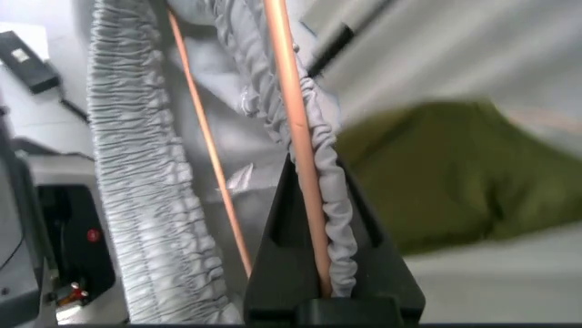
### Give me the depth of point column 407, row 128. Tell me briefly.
Close to 38.7 centimetres.

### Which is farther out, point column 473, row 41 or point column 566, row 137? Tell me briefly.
It would be point column 473, row 41.

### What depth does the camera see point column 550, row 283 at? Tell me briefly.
90.6 centimetres or so.

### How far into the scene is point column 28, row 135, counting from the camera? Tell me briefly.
The camera is 91.7 centimetres from point column 28, row 135.

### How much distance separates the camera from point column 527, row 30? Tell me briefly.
That's 84.5 centimetres.

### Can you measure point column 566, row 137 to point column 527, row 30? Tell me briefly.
It comes to 32.5 centimetres.

